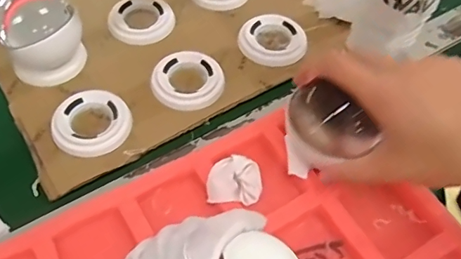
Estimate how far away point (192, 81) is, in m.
0.450
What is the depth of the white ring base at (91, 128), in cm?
42.5
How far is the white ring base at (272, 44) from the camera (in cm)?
49.1
